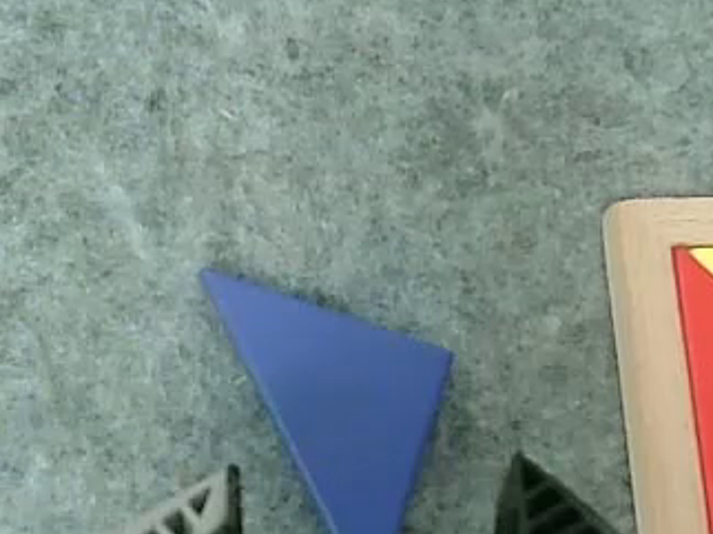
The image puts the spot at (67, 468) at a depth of 17 centimeters.
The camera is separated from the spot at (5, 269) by 18 centimeters.
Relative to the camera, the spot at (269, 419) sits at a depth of 18 centimeters.
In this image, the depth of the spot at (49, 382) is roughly 18 centimeters.
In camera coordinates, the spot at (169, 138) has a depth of 20 centimeters.
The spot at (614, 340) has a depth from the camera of 20 centimeters.
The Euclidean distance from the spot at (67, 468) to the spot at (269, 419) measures 4 centimeters.
